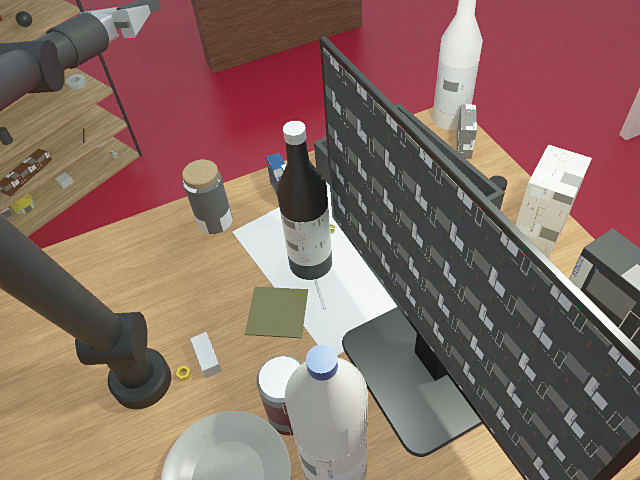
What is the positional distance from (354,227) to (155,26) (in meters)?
2.423

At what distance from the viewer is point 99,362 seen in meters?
0.764

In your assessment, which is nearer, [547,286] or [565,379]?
[547,286]

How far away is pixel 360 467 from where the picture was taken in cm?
71.0

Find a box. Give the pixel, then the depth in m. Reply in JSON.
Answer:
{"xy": [551, 197], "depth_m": 0.869}

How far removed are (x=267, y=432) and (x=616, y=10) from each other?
274.6 centimetres

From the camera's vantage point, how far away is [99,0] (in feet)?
10.085

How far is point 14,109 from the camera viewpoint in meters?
1.995

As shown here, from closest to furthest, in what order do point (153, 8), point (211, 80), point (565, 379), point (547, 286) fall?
point (547, 286) → point (565, 379) → point (153, 8) → point (211, 80)

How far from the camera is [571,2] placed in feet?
9.100

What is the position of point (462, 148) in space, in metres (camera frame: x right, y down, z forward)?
(0.279, -0.179, 1.130)

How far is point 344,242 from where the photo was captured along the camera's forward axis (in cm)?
103.3

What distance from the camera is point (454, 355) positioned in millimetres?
713

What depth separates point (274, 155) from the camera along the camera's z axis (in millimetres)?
1086

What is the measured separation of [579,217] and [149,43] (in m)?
2.077

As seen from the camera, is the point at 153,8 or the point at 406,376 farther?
the point at 153,8

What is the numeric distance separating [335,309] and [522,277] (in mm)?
475

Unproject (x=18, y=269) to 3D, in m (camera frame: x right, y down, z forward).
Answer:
(-0.275, 0.027, 0.527)
